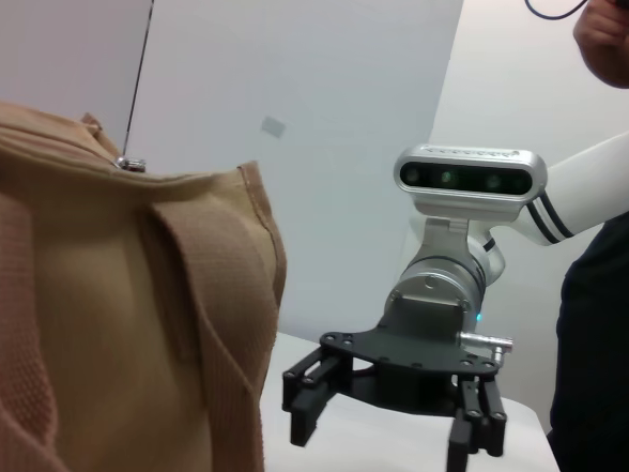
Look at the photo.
how far is the surface at (163, 34) from the surface at (627, 103) in real life
A: 1225 millimetres
B: 587 millimetres

A

I'd like to know the distance between the surface at (287, 201) and the surface at (405, 1).
A: 332 millimetres
B: 541 millimetres
C: 124 millimetres
D: 203 millimetres

A

The surface at (234, 71) — depth?
A: 1379 millimetres
B: 971 millimetres

B

For the surface at (287, 201) and the surface at (627, 103), which is farther from the camera?
A: the surface at (287, 201)
B: the surface at (627, 103)

B

Tell me if the surface at (163, 34) is beyond 500 millimetres from the camera.
A: Yes
B: No

A

Distance of the surface at (180, 123) from the lens?
A: 990 millimetres
B: 1596 millimetres
C: 614 millimetres

A

Could you estimate how far the surface at (405, 1) is from the camera?
A: 532 millimetres
B: 927 millimetres
C: 306 millimetres
D: 175 millimetres

B

From where this photo was taken, how far away is the surface at (296, 237)?
A: 984 millimetres
B: 1723 millimetres

A

